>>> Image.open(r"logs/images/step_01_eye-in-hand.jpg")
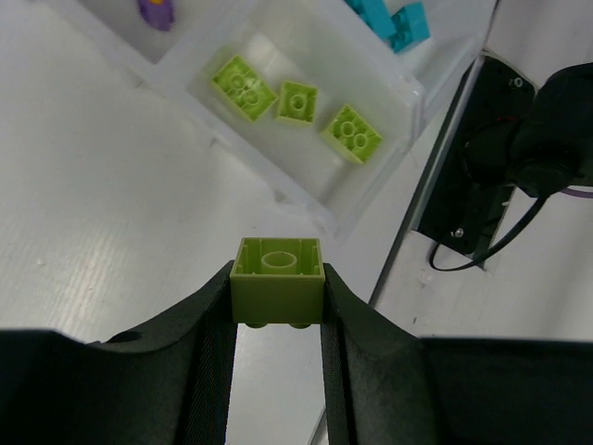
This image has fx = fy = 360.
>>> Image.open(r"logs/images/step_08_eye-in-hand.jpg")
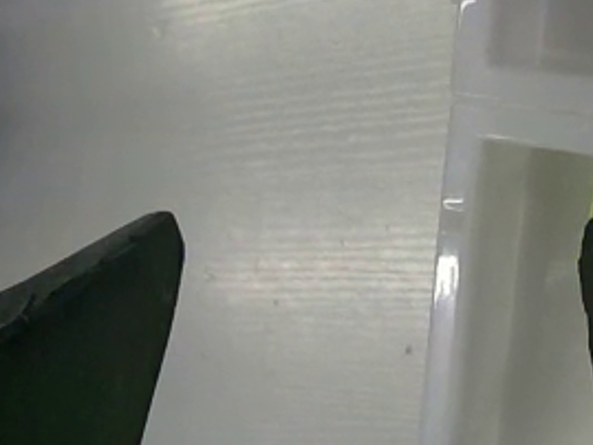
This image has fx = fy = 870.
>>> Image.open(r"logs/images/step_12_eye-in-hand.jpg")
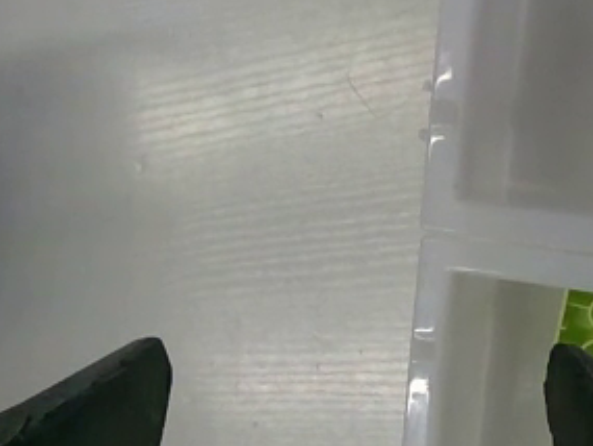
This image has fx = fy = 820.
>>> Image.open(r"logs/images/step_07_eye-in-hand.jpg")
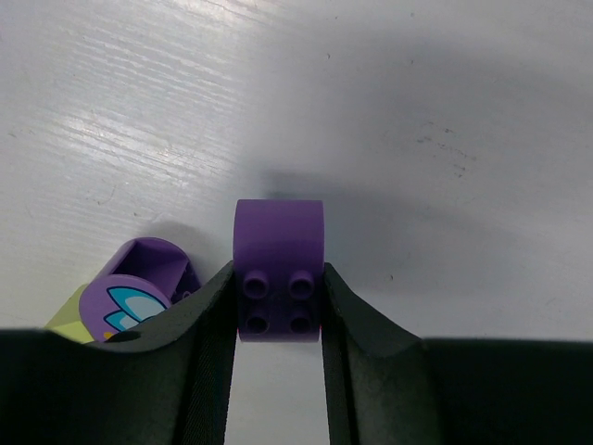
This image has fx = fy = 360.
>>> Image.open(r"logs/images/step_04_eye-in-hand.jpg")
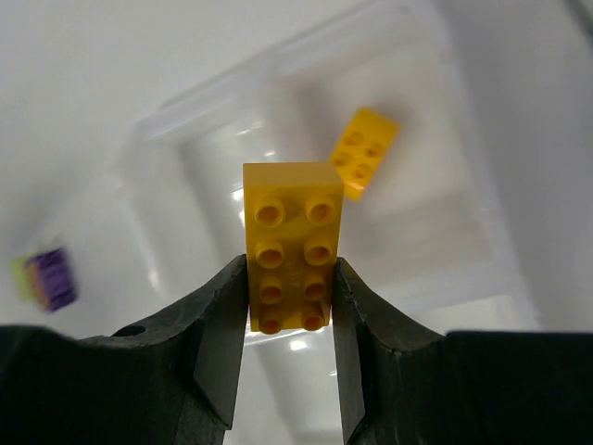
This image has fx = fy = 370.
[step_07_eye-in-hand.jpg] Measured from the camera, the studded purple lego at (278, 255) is 4.7 in away.
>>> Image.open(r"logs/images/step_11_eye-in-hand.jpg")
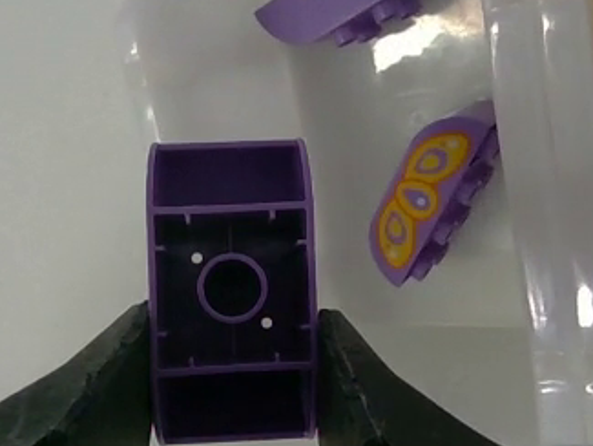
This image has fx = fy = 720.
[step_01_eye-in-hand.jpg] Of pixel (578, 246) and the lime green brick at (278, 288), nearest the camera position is the lime green brick at (278, 288).
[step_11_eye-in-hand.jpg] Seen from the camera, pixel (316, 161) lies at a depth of 10.9 in.
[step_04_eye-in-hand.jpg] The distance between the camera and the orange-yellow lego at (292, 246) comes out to 4.7 in.
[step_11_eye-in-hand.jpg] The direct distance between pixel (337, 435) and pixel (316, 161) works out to 7.2 in.
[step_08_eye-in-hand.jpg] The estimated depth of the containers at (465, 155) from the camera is 9.4 in.
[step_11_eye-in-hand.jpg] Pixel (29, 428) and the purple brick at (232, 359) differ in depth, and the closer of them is pixel (29, 428).
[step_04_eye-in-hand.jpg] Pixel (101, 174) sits 14.5 in from the camera.
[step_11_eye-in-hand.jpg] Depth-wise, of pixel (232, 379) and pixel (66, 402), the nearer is pixel (66, 402).
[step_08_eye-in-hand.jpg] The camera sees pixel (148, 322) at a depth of 5.5 in.
